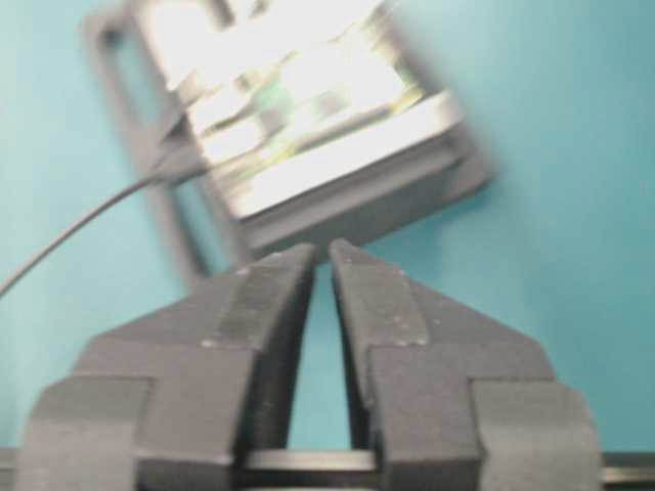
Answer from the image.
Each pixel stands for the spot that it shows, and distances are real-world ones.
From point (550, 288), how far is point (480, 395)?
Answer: 0.252 m
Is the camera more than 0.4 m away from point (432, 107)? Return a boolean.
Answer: False
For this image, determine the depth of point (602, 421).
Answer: 0.285 m
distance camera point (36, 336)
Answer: 0.327 m
